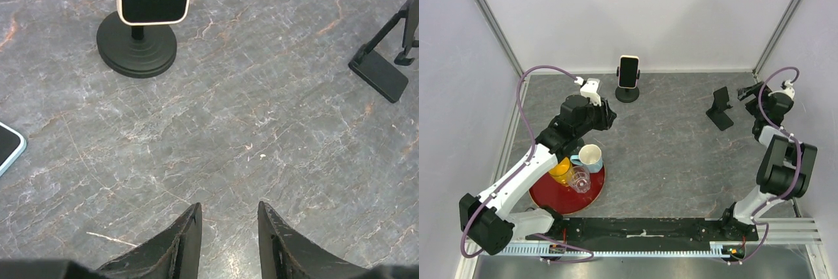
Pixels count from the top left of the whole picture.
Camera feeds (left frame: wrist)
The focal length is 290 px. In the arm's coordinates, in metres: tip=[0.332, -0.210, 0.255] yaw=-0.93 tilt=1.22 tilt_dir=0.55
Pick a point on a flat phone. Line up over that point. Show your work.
Flat phone: at (1, 149)
Spot straight below the gripper: (185, 248)
Error right in the image ≈ -0.221 m
Error up in the image ≈ 0.107 m
Image right, in the arm's axes = (cos(yaw), sin(yaw)) = (cos(-0.93), sin(-0.93)) = (0.598, -0.802)
Image up, in the arm's axes = (-sin(yaw), cos(yaw)) = (0.802, 0.598)
Move = error right · image right + error up · image up = -0.221 · (0.598, -0.802) + 0.107 · (0.802, 0.598) = (-0.046, 0.241) m
Target = tip + move = (0.332, -0.210) + (-0.046, 0.241) = (0.286, 0.031) m
Distance to move = √((-0.046)² + 0.241²) = 0.245 m
Already lined up (within 0.02 m)? 0.245 ≥ 0.02, so no
